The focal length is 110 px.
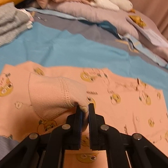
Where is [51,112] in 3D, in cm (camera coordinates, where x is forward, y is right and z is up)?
(11.6, -3.8, -3.3)

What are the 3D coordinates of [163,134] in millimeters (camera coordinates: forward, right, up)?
(201, 213, -139)

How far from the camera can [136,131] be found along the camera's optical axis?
189 mm

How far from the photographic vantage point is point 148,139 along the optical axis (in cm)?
18.4

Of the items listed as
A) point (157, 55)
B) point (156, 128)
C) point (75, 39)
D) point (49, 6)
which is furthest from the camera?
point (157, 55)

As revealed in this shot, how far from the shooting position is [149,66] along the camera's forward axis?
37.2 centimetres

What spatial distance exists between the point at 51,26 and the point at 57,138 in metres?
0.37

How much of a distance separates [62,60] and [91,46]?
111mm

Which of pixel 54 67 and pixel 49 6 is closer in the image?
pixel 54 67

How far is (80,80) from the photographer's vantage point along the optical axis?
8.84 inches

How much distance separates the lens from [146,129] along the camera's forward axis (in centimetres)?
19.8

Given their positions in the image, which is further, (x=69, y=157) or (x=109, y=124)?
(x=109, y=124)

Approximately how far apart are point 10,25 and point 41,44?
0.12 metres

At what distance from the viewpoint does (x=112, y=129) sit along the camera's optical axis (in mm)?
71

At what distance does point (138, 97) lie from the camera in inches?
9.64

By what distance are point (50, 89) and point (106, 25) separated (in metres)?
0.41

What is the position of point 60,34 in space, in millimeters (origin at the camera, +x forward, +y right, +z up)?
(298, -76, 153)

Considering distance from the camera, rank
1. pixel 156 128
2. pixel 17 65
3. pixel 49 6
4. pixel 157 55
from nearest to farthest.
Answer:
pixel 17 65
pixel 156 128
pixel 49 6
pixel 157 55

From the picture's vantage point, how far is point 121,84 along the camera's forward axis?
10.17 inches

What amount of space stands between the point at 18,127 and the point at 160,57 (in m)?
0.68

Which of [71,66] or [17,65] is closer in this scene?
[17,65]

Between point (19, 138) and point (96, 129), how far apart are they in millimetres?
119

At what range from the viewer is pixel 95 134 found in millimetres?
71
